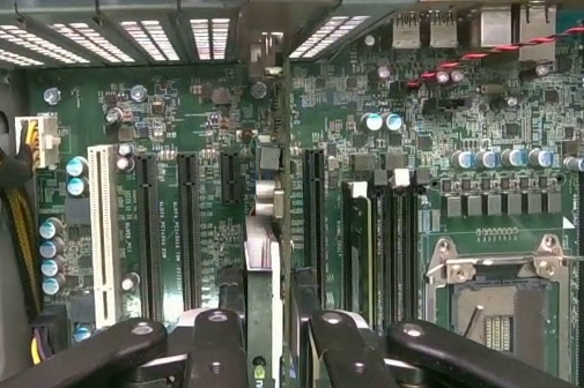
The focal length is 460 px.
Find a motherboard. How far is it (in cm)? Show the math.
Pixel: (434, 188)
Endpoints: (59, 158), (581, 202)
Apparent span = sqrt((581 - 59)^2 + (202 - 158)^2) = 524 px
Actual span ≈ 26.4 cm
Depth = focal length * actual span / apparent span = 460 * 26.4 / 524 = 23.2 cm
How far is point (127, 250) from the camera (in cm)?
22.2
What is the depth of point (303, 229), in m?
0.224
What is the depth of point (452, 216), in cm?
22.9
